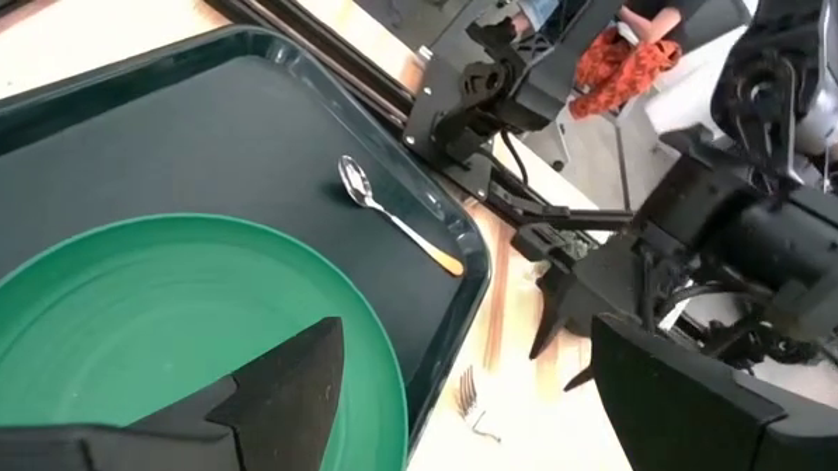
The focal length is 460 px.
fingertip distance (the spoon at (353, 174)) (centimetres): 35.2
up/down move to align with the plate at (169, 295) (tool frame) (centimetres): down by 6.7
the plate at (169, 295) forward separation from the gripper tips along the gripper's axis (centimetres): 16.8
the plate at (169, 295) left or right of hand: left
